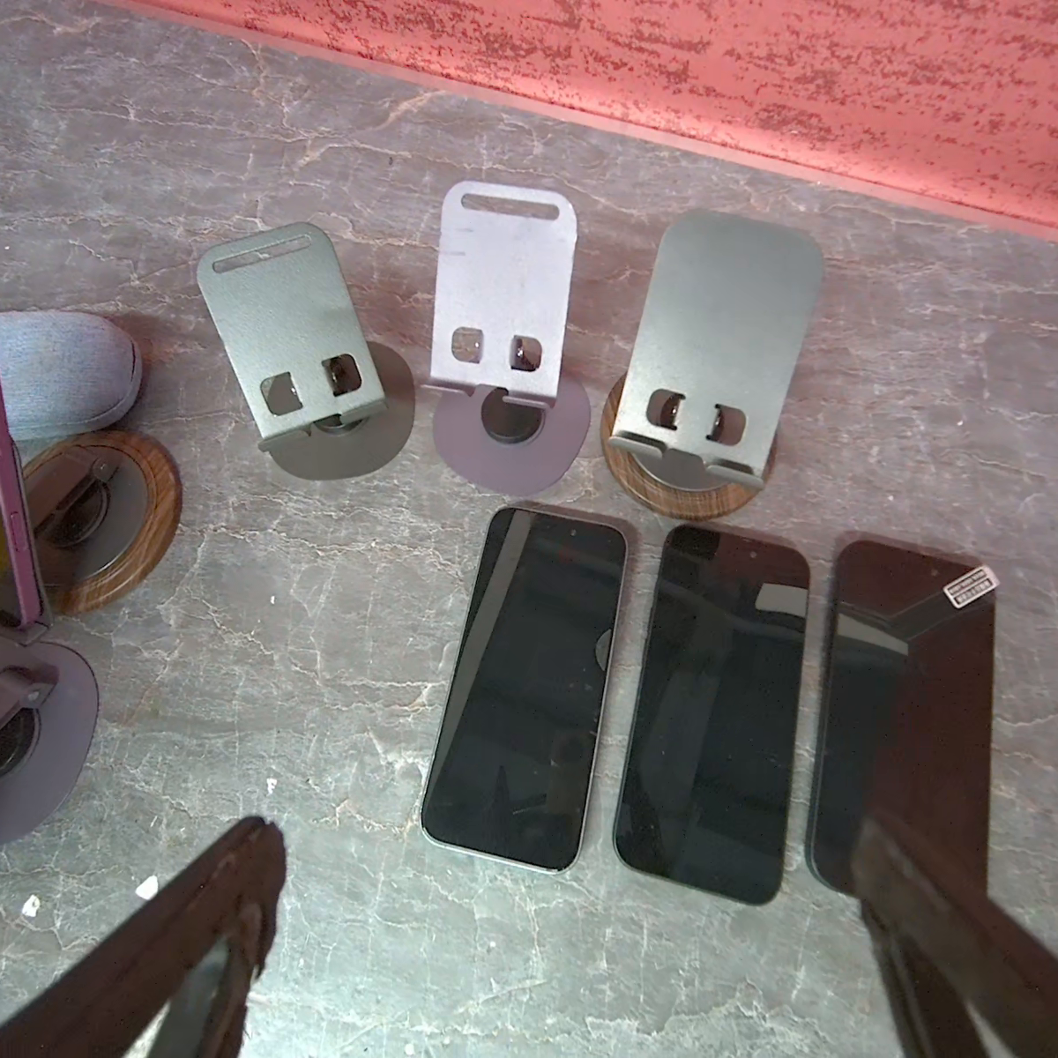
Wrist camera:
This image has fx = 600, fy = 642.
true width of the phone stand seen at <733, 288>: 67 mm.
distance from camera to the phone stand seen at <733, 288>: 249 mm.
